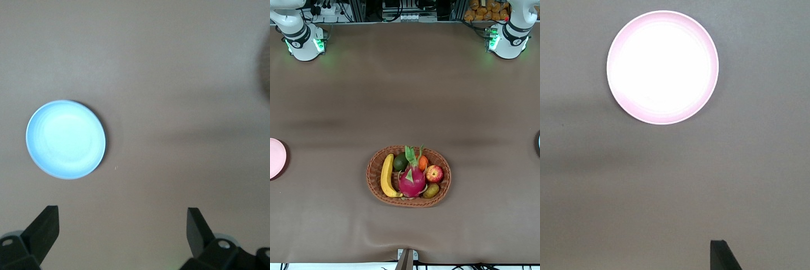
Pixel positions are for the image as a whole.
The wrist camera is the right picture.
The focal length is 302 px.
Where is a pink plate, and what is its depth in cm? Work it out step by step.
Position in the image: (663, 68)
Endpoints: (662, 11), (662, 124)
Apparent span = 124 - 11 = 113 px
Actual span ≈ 19.7 cm
Depth = focal length × actual span / apparent span = 302 × 19.7 / 113 = 52.6 cm
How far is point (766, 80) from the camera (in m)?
0.553
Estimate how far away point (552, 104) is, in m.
0.571
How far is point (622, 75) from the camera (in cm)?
54.1
